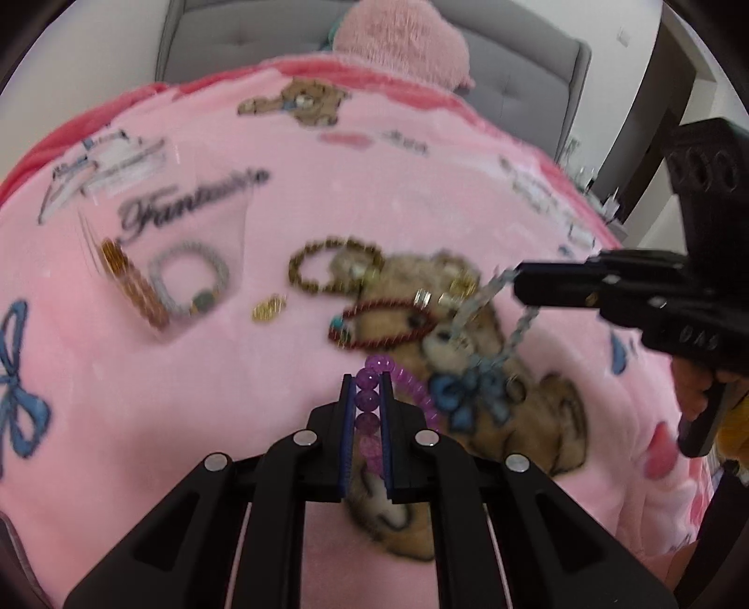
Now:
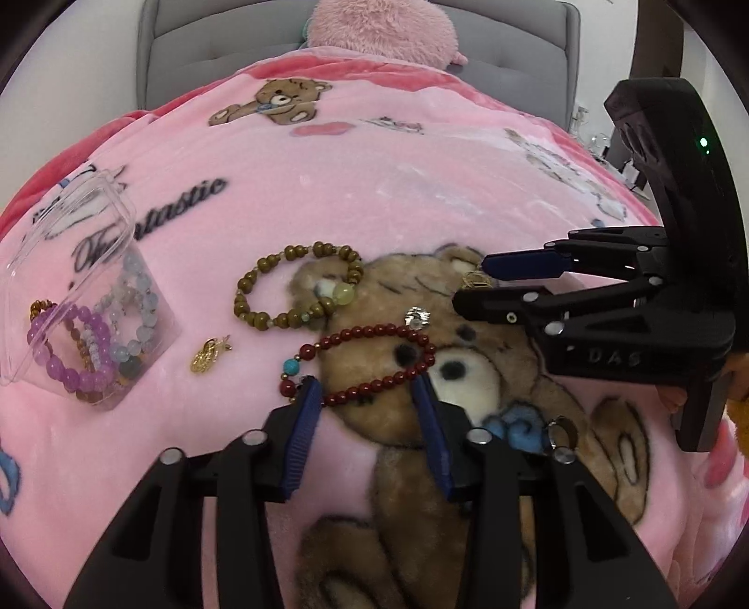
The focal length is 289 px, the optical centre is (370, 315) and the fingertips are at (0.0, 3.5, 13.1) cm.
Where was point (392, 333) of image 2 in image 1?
[406, 306]
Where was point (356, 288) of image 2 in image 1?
[380, 273]
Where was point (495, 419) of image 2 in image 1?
[471, 371]
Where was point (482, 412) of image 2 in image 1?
[463, 366]
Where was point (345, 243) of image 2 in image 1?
[371, 240]
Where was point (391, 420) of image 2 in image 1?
[406, 363]
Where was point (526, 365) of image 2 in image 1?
[494, 342]
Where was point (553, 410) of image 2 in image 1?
[511, 372]
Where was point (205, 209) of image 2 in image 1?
[253, 196]
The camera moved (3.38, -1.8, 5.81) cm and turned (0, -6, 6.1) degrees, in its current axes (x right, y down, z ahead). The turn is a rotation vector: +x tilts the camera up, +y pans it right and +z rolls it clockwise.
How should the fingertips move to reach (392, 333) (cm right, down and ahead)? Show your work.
Match in image 1: (406, 306)
Lens distortion: small
Without the rotation = (406, 306) rotated by (0, 6, -6.1) degrees = (436, 300)
Disparity in x = 436 − 392 = 44 px
Pixels from centre = 436 − 370 = 66 px
Depth = (focal length × move right − pixels from centre × move ahead) / disparity = (289 × 3.38 − 66 × 5.81) / 44 = (976.82 − 383.46) / 44 = 593.36 / 44 = 13.5 cm
Right of the camera = (x − centre x) × depth / focal length = (392 − 370) × 13.5 / 289 = 1.0 cm
Down from the camera = (y − centre y) × depth / focal length = (333 − 315) × 13.5 / 289 = 0.8 cm
Offset = (right, down, depth) − fingertips = (1.0, 0.8, 13.5) − (0.0, 3.5, 13.1) = (1.0, -2.7, 0.4) cm
Is that point where the fingertips would close? no
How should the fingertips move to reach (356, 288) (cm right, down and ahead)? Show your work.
Match in image 1: (380, 273)
Lens distortion: small
Without the rotation = (380, 273) rotated by (0, 6, -6.1) degrees = (406, 270)
Disparity in x = 406 − 356 = 50 px
Pixels from centre = 406 − 370 = 36 px
Depth = (focal length × move right − pixels from centre × move ahead) / disparity = (289 × 3.38 − 36 × 5.81) / 50 = (976.82 − 209.16) / 50 = 767.66 / 50 = 15.4 cm
Right of the camera = (x − centre x) × depth / focal length = (356 − 370) × 15.4 / 289 = -0.7 cm
Down from the camera = (y − centre y) × depth / focal length = (288 − 315) × 15.4 / 289 = -1.4 cm
Offset = (right, down, depth) − fingertips = (-0.7, -1.4, 15.4) − (0.0, 3.5, 13.1) = (-0.7, -4.9, 2.3) cm
Is that point where the fingertips would close? no
